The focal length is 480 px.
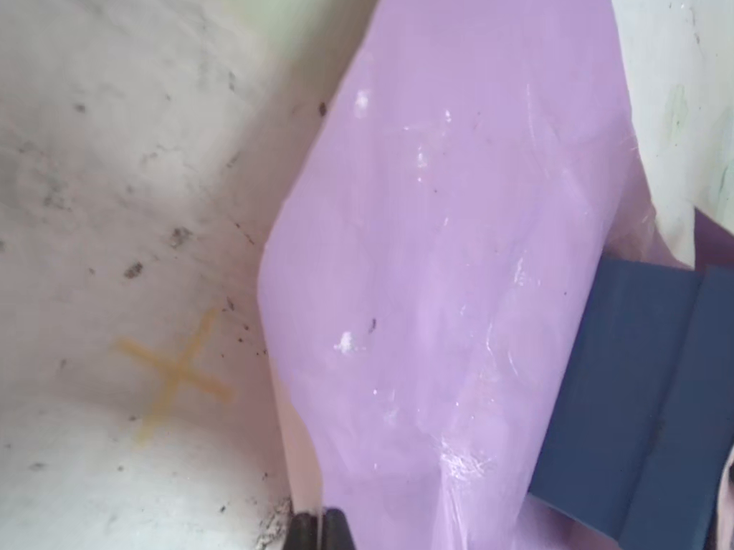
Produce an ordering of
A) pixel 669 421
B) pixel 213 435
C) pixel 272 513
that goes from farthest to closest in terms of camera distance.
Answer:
1. pixel 669 421
2. pixel 272 513
3. pixel 213 435

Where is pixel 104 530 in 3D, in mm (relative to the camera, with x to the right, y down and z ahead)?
(-58, 52, 102)

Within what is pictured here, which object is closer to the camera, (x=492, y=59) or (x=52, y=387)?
(x=52, y=387)

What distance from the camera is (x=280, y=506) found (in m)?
0.140

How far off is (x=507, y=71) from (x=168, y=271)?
126 millimetres

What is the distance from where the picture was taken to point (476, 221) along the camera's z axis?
0.166m

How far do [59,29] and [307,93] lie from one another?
0.181 feet

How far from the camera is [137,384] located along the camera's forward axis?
0.101 meters

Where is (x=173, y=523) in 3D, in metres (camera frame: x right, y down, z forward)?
(-0.048, 0.056, 0.115)

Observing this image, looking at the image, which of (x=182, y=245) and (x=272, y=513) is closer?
(x=182, y=245)

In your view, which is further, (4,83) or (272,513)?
(272,513)

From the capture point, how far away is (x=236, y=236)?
0.367 feet

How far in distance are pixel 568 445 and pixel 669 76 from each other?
0.225 m

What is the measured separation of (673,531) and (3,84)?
27.6 cm

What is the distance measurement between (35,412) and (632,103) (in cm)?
30.8

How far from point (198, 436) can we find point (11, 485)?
3.9 centimetres

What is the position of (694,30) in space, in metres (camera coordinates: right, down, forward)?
(0.215, -0.152, 0.342)

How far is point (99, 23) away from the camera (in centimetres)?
8.3

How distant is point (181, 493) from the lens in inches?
4.50

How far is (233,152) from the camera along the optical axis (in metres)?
0.107

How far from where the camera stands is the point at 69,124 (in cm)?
8.2

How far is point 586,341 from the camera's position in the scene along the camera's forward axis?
0.895 feet

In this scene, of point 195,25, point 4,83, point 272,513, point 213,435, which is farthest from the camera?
point 272,513
